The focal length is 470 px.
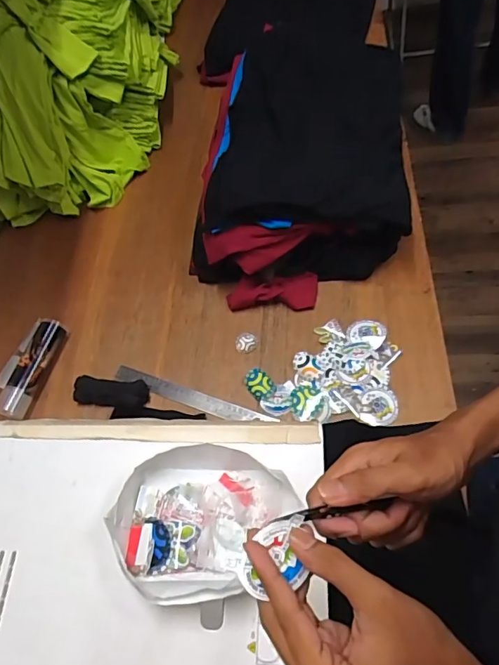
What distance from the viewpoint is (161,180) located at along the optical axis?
1062 millimetres

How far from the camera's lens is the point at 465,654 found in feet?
0.911

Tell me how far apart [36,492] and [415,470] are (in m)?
0.463

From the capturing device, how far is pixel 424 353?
77.6cm

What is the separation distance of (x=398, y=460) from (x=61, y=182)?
0.893 m

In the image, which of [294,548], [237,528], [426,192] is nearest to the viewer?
[294,548]

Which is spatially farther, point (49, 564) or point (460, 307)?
point (460, 307)

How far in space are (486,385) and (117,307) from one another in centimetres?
119.4

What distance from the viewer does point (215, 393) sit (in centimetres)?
80.1

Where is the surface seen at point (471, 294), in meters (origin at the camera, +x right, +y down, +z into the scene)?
(0.787, -0.134, 1.688)

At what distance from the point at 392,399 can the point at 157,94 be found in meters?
0.850

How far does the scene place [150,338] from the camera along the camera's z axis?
868mm

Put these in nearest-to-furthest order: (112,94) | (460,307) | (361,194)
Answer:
(361,194) < (112,94) < (460,307)

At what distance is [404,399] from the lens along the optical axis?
74.2 cm

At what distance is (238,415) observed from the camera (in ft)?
2.546

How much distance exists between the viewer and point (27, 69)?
0.871m

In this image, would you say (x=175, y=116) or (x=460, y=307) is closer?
(x=175, y=116)

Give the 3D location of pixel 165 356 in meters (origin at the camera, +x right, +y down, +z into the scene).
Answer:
(-0.151, 0.043, 0.850)

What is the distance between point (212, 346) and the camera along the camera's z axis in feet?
2.789

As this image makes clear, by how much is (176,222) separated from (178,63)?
506mm

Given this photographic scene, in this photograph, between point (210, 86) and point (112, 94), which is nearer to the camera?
point (112, 94)

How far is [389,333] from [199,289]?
356 millimetres

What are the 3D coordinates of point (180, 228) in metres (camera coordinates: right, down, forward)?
(-0.139, -0.208, 0.957)
